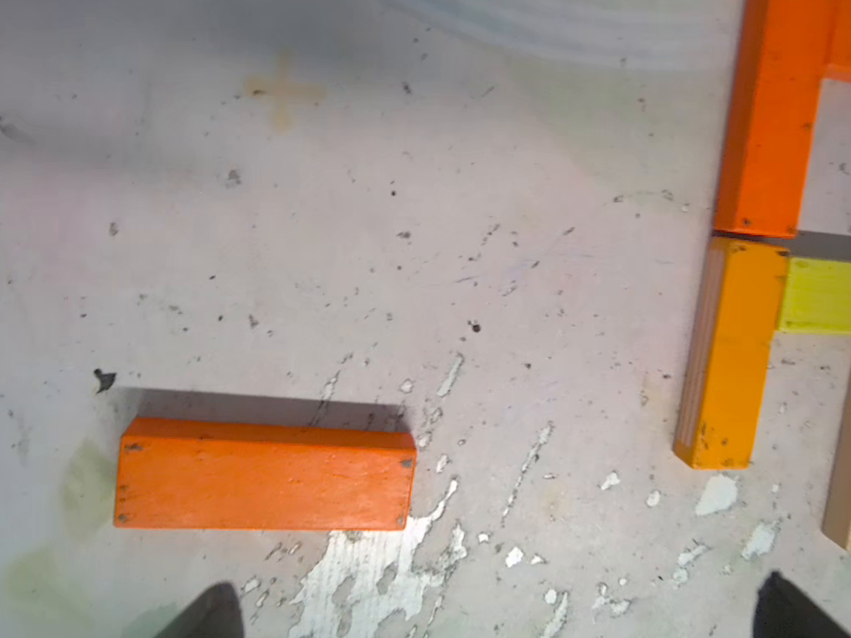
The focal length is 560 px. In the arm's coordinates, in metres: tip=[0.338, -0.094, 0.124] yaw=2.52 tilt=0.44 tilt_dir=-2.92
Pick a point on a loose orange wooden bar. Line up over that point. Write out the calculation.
Loose orange wooden bar: at (264, 473)
Spot straight below the gripper: (404, 375)
Gap right in the image ≈ -0.046 m
Gap up in the image ≈ -0.022 m
Image right, in the arm's axes = (cos(yaw), sin(yaw)) = (cos(2.52), sin(2.52)) = (-0.813, 0.582)
Image up, in the arm's axes = (-sin(yaw), cos(yaw)) = (-0.582, -0.813)
Move = gap right × image right + gap up × image up = -0.046 × (-0.813, 0.582) + (-0.022) × (-0.582, -0.813) = (0.050, -0.009) m
Target = tip + move = (0.338, -0.094) + (0.050, -0.009) = (0.388, -0.103) m
Distance to move = √(0.050² + (-0.009)²) = 0.051 m
Lined up already (within 0.02 m)? 0.051 ≥ 0.02, so no
